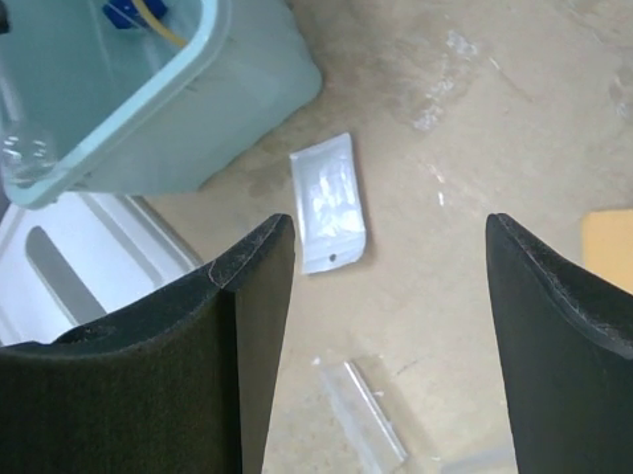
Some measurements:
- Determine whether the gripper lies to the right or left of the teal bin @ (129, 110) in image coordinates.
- right
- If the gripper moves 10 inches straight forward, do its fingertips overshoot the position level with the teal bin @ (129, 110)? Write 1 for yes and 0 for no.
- 1
